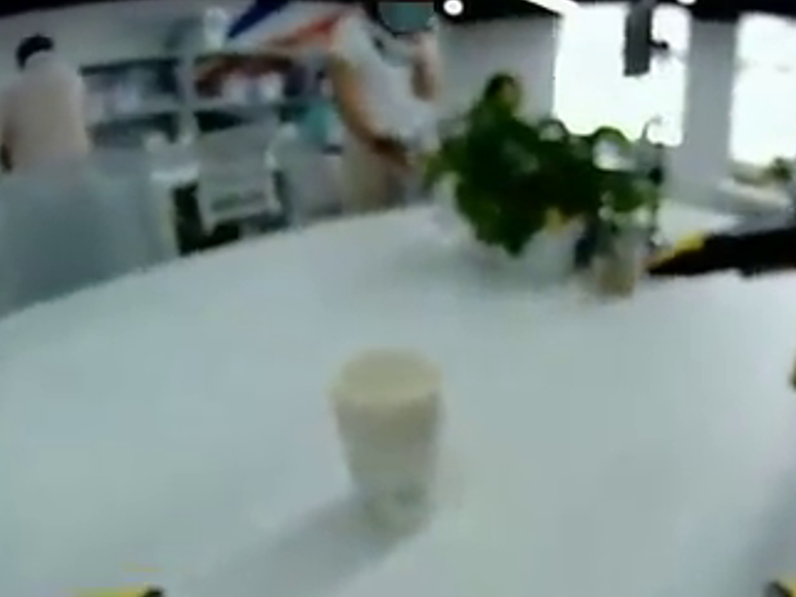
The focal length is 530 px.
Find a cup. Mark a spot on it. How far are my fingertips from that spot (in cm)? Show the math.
Where the fingertips would meet: at (441, 572), depth ≈ 12.4 cm
Cup: at (388, 390), depth ≈ 32.4 cm
Ahead = object depth - fingertip depth = 32.4 - 12.4 = 20.0 cm
Right of the fingertips ≈ -3.6 cm
Down from the fingertips ≈ -3.7 cm
Total distance = √(ahead² + right² + down²) = √(20.0² + (-3.6)² + (-3.7)²) = 20.7 cm
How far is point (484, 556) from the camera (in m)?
0.349
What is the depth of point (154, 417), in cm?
48.1
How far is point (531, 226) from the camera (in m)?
0.816
